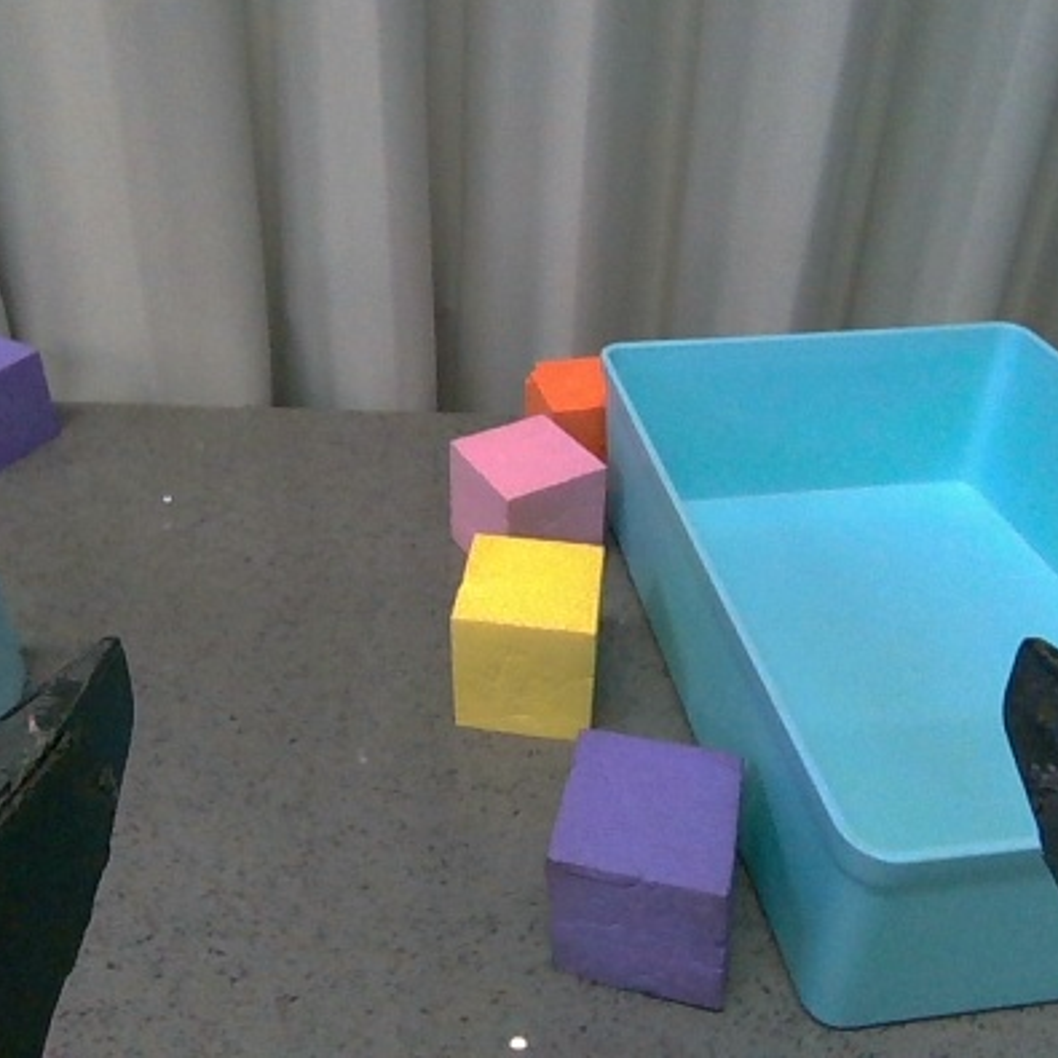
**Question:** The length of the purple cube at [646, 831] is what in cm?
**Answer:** approx. 7.9 centimetres

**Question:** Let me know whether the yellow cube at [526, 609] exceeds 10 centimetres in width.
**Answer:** no

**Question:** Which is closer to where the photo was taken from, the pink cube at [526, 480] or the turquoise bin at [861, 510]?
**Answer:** the pink cube

